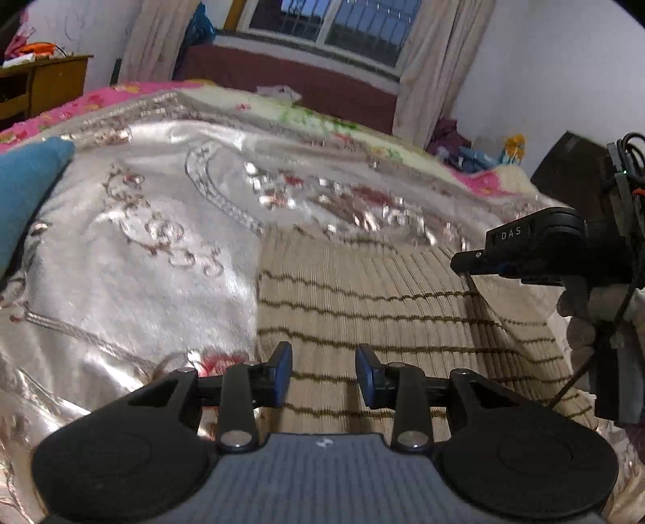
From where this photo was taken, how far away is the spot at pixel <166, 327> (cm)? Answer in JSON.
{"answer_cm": 17.5}

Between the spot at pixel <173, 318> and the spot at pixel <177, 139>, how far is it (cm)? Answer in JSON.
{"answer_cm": 35.6}

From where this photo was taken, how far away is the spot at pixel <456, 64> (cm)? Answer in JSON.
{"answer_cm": 162.6}

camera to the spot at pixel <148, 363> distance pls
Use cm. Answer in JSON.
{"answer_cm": 14.9}

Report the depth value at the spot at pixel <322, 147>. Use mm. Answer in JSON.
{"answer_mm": 665}

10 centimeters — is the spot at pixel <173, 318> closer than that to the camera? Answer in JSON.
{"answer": false}

